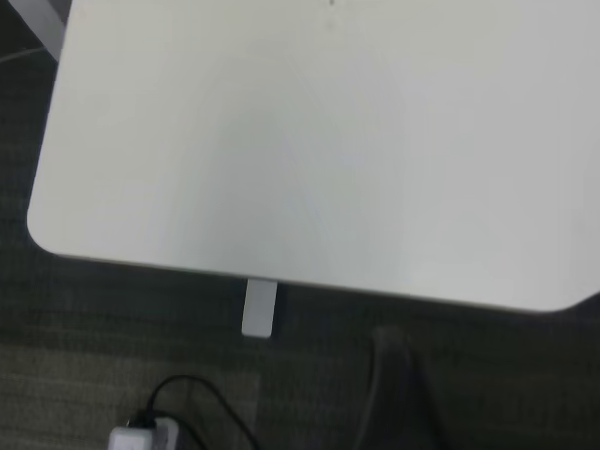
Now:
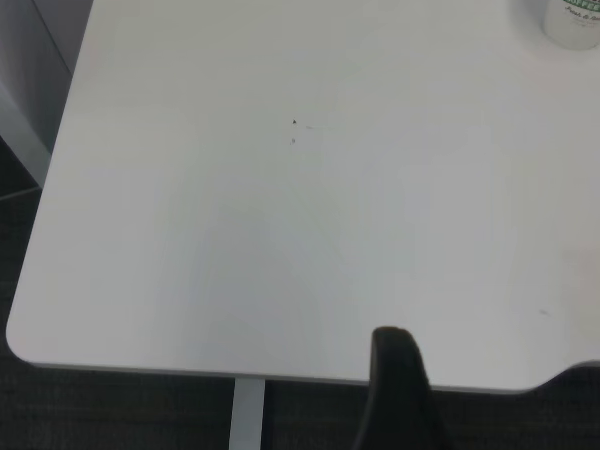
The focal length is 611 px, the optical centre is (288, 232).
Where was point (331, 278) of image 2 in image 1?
[361, 184]
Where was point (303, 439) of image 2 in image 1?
[314, 316]
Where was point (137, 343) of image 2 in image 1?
[159, 240]
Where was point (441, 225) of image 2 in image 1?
[485, 132]
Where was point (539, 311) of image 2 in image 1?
[578, 231]
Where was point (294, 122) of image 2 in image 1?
[332, 4]
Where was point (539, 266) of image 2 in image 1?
[585, 183]
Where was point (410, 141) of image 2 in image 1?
[460, 33]
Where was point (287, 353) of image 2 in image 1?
[311, 260]
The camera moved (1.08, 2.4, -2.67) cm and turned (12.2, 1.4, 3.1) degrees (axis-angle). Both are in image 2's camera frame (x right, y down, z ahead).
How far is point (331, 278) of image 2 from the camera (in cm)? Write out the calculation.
In image 1: (361, 184)
Lens distortion: small
With the camera's turn undone = (361, 184) rotated by (-12.2, -1.4, -3.1) degrees = (347, 311)
Parallax in y = 311 - 278 = 33 px
Pixels from centre = 311 - 232 = 79 px
Depth = (focal length · move down - pixels from centre · move ahead) / parallax = (611 · 2.4 - 79 · (-2.67)) / 33 = (1466.4 - (-210.93)) / 33 = 1677.33 / 33 = 50.8 cm
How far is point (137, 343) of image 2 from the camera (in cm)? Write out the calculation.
In image 1: (159, 240)
Lens distortion: small
With the camera's turn undone = (159, 240) rotated by (-12.2, -1.4, -3.1) degrees = (144, 381)
Parallax in y = 381 - 343 = 38 px
Pixels from centre = 381 - 232 = 149 px
Depth = (focal length · move down - pixels from centre · move ahead) / parallax = (611 · 2.4 - 149 · (-2.67)) / 38 = (1466.4 - (-397.83)) / 38 = 1864.23 / 38 = 49.1 cm
